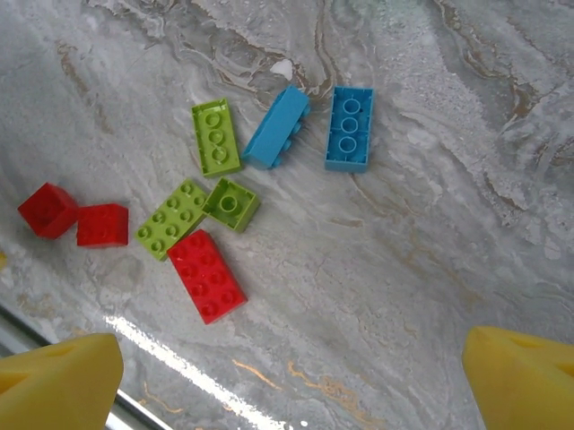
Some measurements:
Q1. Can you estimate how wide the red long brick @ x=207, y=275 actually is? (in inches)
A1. 1.3 in.

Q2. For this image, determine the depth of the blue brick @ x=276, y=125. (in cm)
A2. 26.0 cm.

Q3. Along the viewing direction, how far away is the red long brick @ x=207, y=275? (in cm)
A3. 25.5 cm.

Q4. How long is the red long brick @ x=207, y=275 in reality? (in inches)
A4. 2.5 in.

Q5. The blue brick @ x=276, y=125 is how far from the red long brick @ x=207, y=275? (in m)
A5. 0.121 m.

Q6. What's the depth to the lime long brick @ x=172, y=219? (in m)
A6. 0.276 m.

